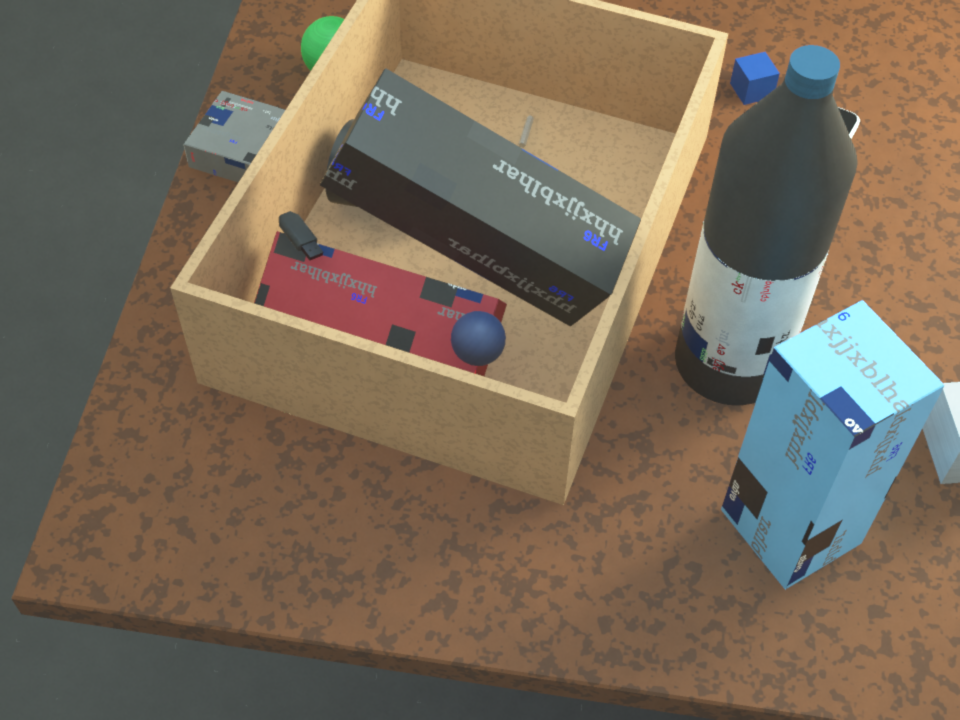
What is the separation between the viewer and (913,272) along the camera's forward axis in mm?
1115

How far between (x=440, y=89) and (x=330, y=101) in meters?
0.152

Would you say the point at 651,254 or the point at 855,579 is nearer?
the point at 855,579

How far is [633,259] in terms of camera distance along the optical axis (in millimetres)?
965

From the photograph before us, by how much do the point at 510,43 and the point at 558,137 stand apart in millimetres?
93

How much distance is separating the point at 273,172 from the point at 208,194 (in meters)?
0.139

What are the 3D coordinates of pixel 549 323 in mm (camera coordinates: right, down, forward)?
(56, -29, 1077)

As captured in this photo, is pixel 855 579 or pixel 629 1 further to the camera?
pixel 629 1

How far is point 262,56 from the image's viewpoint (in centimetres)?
125.5

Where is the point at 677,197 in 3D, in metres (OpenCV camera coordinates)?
(0.163, -0.134, 1.110)

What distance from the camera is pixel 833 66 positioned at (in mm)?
806

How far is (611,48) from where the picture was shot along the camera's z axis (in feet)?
3.769

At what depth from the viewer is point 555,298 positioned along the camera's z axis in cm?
97.8

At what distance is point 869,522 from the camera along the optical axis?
93.9 cm

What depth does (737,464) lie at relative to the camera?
92.8 cm

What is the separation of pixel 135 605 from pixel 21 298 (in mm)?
1030

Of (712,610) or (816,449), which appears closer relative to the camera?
(816,449)
